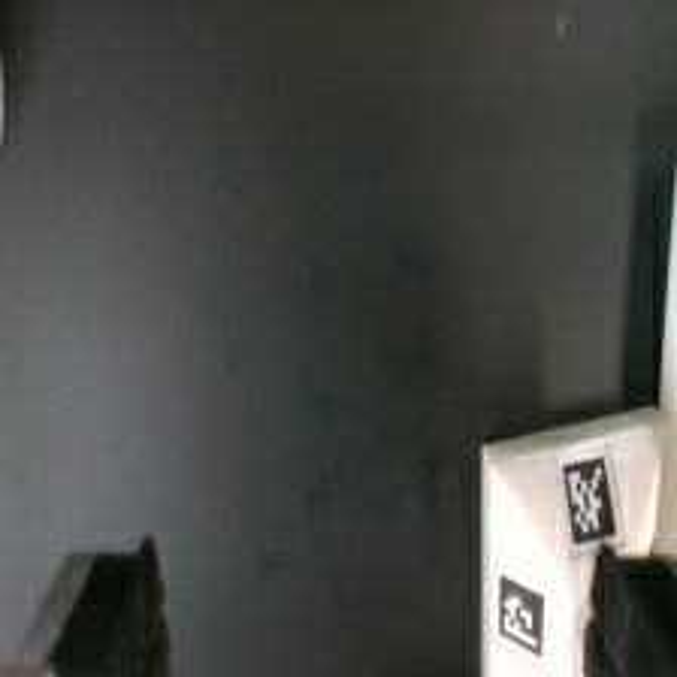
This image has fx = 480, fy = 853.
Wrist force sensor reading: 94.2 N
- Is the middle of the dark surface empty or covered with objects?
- The middle of the dark surface is empty.
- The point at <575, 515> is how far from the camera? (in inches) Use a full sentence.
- The estimated depth of the point at <575, 515> from the camera is 8.4 in.
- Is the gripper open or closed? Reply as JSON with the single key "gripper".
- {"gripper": "open"}
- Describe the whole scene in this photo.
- A dark grey, slightly smudged surface fills most of the view. At the lower right is a white boxy object with black-and-white square-patterned markers on it, and dark gripper fingers show at the bottom left and bottom right.
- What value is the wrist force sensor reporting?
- The wrist force sensor is reporting 94.2 N.
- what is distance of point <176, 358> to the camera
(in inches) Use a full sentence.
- Point <176, 358> appears at a camera distance of 8.0 in.
